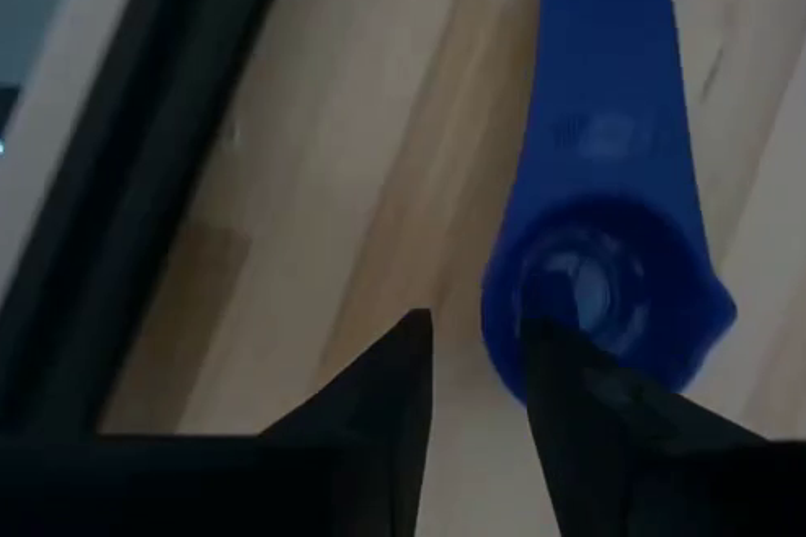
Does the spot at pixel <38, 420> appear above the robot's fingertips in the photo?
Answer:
No.
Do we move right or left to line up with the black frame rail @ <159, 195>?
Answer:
Going by the photo, left.
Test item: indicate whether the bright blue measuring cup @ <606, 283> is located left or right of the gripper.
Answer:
Easy: right.
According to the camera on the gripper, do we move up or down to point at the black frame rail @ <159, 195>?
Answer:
Up in the wrist-cam view.
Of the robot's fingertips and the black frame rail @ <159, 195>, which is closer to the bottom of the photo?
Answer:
The robot's fingertips are nearer the bottom of the photo than the black frame rail @ <159, 195>.
